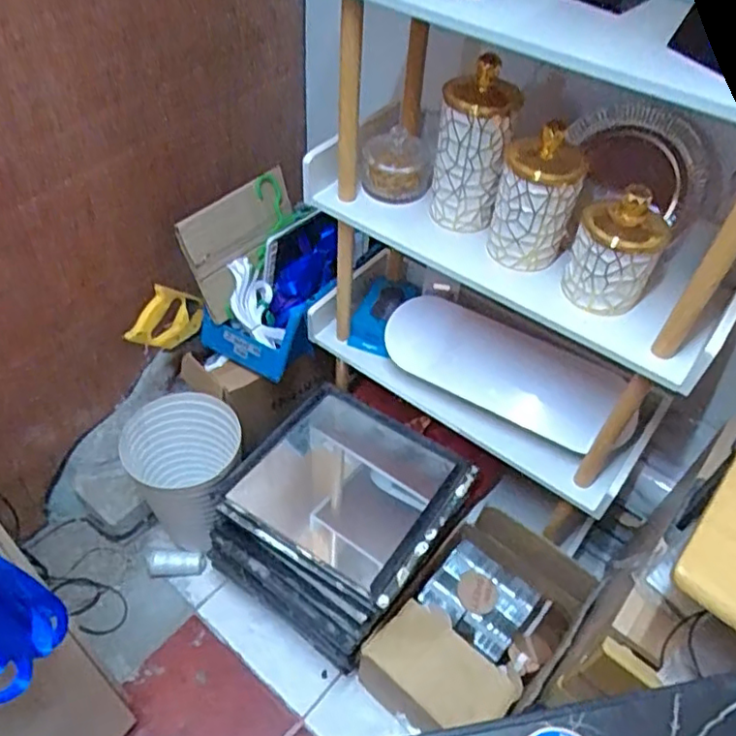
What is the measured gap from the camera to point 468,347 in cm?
116.6

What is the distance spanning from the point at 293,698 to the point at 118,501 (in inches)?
21.04

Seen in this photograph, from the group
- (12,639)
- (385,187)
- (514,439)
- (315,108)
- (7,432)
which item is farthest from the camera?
(315,108)

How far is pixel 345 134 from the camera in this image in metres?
1.037

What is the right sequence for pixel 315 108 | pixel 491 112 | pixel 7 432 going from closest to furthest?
1. pixel 491 112
2. pixel 7 432
3. pixel 315 108

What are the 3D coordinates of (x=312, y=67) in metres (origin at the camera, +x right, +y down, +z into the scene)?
(-0.148, -0.797, 1.688)

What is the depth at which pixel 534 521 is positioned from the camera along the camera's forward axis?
1305 mm

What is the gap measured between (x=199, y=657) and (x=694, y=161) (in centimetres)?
118.4

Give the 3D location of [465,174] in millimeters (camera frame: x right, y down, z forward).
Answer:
(139, -276, 910)

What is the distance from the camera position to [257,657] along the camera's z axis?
1256 mm

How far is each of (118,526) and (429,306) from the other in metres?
0.799

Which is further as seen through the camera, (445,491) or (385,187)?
(445,491)

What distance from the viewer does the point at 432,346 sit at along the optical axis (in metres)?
1.172

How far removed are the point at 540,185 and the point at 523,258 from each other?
0.101 m

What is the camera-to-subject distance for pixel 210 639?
4.096 feet

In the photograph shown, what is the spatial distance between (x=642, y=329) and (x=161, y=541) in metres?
1.023

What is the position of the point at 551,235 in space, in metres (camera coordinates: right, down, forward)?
(0.251, -0.181, 0.871)

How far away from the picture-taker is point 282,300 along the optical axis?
1339 millimetres

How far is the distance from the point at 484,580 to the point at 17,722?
30.83 inches

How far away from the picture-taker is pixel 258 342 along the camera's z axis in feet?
4.049

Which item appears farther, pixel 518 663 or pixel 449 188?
pixel 518 663

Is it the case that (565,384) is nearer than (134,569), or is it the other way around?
(565,384)

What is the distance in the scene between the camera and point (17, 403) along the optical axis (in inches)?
49.56
